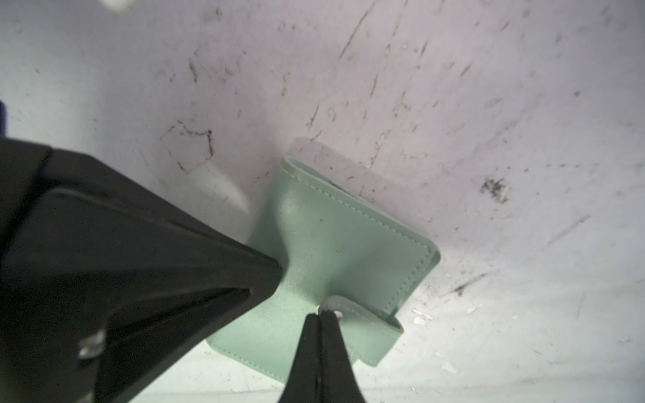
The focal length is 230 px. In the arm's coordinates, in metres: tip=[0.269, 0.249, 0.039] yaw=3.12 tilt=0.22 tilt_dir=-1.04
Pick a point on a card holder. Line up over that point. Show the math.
Card holder: pixel (348, 244)
Going straight down, the gripper lands at: (323, 303)
Offset right in the picture: about 0.011 m
Offset up in the picture: about 0.029 m
Picture right, in the arm's axes = (cos(yaw), sin(yaw)) = (cos(3.12), sin(3.12)) = (-1.000, 0.022)
Picture up, in the arm's axes = (-sin(yaw), cos(yaw)) = (-0.022, -1.000)
Move = offset right * picture right + offset up * picture up = 0.011 * (-1.000, 0.022) + 0.029 * (-0.022, -1.000) = (-0.012, -0.029) m
New position = tip + move = (0.269, 0.249) + (-0.012, -0.029) = (0.257, 0.220) m
Distance to move = sqrt((-0.012)^2 + (-0.029)^2) = 0.031 m
Lined up already (within 0.02 m)? 0.031 >= 0.02, so no
